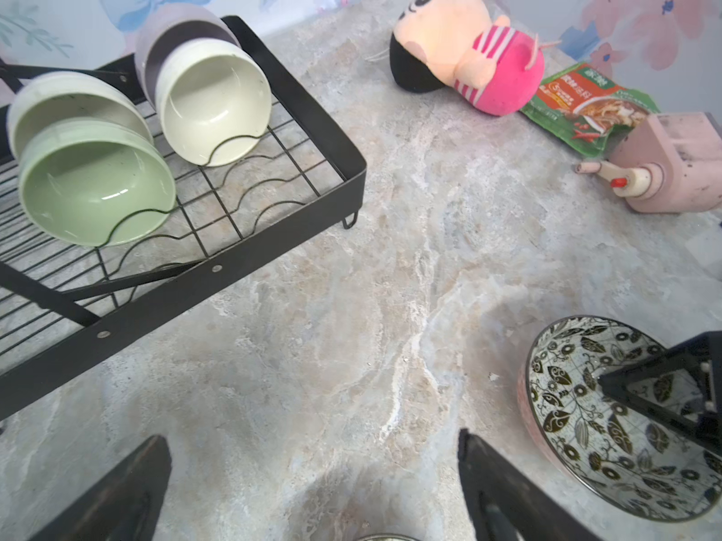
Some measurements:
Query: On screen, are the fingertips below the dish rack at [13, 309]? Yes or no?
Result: Yes
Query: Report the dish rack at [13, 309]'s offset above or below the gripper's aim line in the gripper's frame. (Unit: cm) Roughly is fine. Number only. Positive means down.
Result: 8
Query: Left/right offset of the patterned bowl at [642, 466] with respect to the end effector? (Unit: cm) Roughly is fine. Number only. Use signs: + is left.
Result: -23
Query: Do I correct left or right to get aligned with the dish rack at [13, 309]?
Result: left
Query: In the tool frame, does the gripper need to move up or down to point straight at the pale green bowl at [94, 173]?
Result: up
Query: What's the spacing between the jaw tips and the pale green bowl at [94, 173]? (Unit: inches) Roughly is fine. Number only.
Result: 13
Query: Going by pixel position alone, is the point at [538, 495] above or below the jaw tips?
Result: Below
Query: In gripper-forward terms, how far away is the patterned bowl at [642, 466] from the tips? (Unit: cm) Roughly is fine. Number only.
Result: 7
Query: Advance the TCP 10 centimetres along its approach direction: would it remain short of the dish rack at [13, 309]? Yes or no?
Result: Yes
